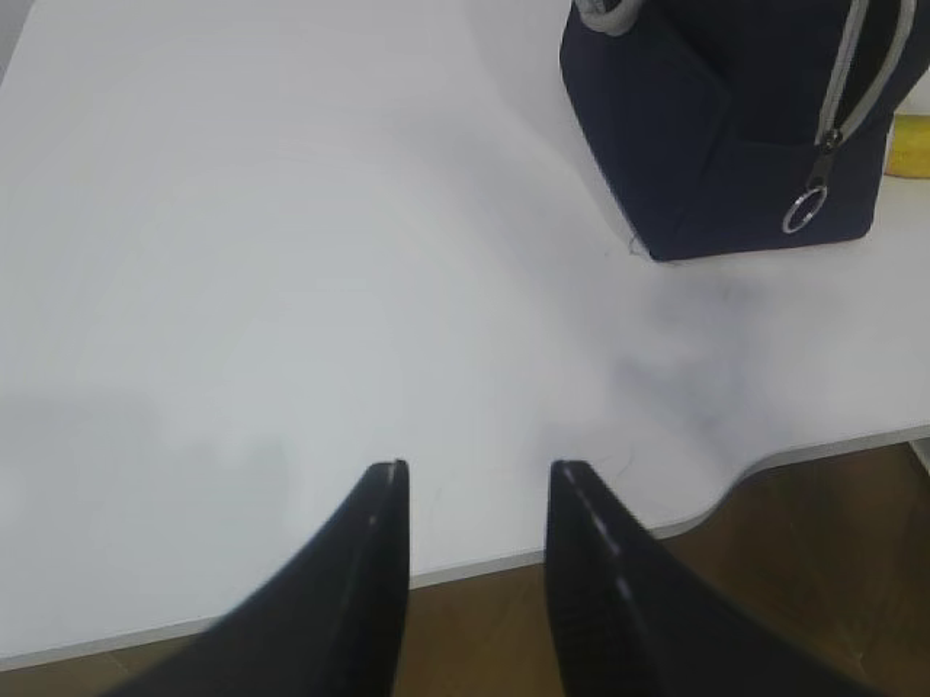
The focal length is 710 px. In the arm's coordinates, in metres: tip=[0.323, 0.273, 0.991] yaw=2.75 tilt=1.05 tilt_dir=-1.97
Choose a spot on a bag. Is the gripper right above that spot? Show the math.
Bag: pixel (734, 116)
Where the gripper would land: below the image
Gap right in the image ≈ 0.136 m
Gap up in the image ≈ 0.273 m
Image right, in the arm's axes = (cos(yaw), sin(yaw)) = (cos(2.75), sin(2.75)) = (-0.924, 0.382)
Image up, in the arm's axes = (-sin(yaw), cos(yaw)) = (-0.382, -0.924)
Move = gap right × image right + gap up × image up = 0.136 × (-0.924, 0.382) + 0.273 × (-0.382, -0.924) = (-0.230, -0.200) m
Goal = tip + move = (0.323, 0.273) + (-0.230, -0.200) = (0.093, 0.073) m
Length of the move = √((-0.230)² + (-0.200)²) = 0.305 m
Lined up (within 0.02 m)? 0.305 ≥ 0.02, so no
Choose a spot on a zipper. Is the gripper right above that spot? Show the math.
Zipper: pixel (834, 134)
Where the gripper would land: below the image
Gap right in the image ≈ 0.195 m
Gap up in the image ≈ 0.277 m
Image right, in the arm's axes = (cos(yaw), sin(yaw)) = (cos(2.75), sin(2.75)) = (-0.924, 0.382)
Image up, in the arm's axes = (-sin(yaw), cos(yaw)) = (-0.382, -0.924)
Move = gap right × image right + gap up × image up = 0.195 × (-0.924, 0.382) + 0.277 × (-0.382, -0.924) = (-0.286, -0.181) m
Goal = tip + move = (0.323, 0.273) + (-0.286, -0.181) = (0.037, 0.092) m
Length of the move = √((-0.286)² + (-0.181)²) = 0.338 m
Lined up (within 0.02 m)? 0.338 ≥ 0.02, so no
